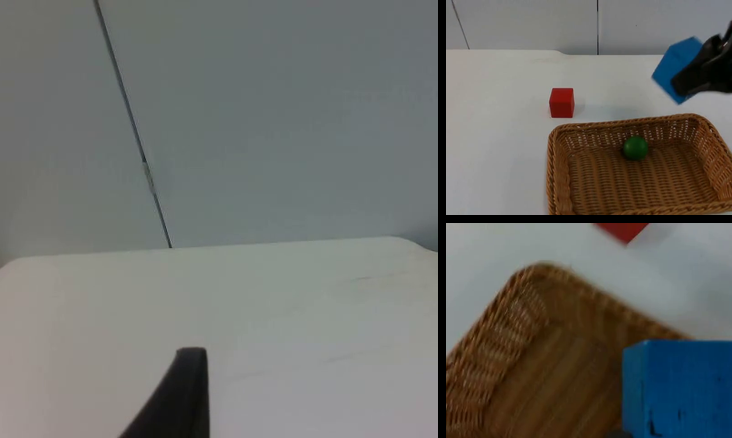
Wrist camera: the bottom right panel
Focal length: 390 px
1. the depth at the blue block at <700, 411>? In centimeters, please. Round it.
Approx. 10 centimeters.
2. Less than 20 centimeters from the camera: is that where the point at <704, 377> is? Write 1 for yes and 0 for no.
1
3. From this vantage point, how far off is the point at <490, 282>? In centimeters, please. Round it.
Approx. 41 centimeters.
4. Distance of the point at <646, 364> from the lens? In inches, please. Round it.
Approx. 4 inches.
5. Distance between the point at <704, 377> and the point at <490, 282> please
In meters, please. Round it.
Approx. 0.34 meters.
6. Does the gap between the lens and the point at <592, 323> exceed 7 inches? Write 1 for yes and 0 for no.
1
